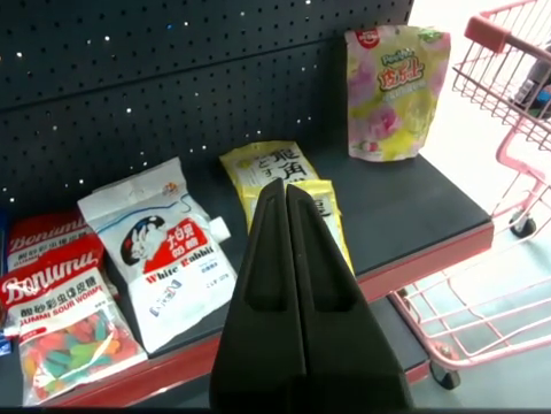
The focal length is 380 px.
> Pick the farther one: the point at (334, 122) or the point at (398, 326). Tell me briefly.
The point at (398, 326), by depth.
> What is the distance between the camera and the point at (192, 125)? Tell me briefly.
Roughly 0.576 meters from the viewpoint.
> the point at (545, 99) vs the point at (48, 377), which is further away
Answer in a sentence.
The point at (545, 99) is the more distant one.
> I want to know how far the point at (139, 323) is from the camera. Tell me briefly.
Approximately 0.422 meters.
